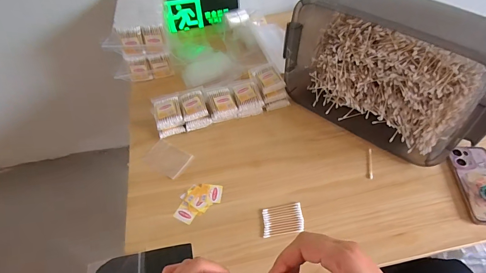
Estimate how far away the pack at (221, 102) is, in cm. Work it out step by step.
Edge pixels: (217, 87), (226, 120)
Actual size ≈ 8.0 cm
Size in the image = √((226 - 217)² + (120 - 87)²) = 34 px
Focal length ≈ 300 px
Distance from the camera = focal length · actual size / size in the image = 300 · 8.0 / 34 = 70.6 cm
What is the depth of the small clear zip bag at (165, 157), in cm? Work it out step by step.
Edge pixels: (149, 149), (185, 168)
Actual size ≈ 8.7 cm
Size in the image = √((185 - 149)² + (168 - 149)²) = 41 px
Distance from the camera = focal length · actual size / size in the image = 300 · 8.7 / 41 = 63.7 cm
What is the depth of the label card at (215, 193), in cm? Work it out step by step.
Edge pixels: (215, 184), (215, 203)
Actual size ≈ 3.7 cm
Size in the image = 203 - 184 = 19 px
Distance from the camera = focal length · actual size / size in the image = 300 · 3.7 / 19 = 58.4 cm
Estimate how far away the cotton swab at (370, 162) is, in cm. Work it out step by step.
Edge pixels: (369, 148), (371, 179)
Actual size ≈ 6.3 cm
Size in the image = √((371 - 369)² + (179 - 148)²) = 31 px
Distance from the camera = focal length · actual size / size in the image = 300 · 6.3 / 31 = 61.0 cm
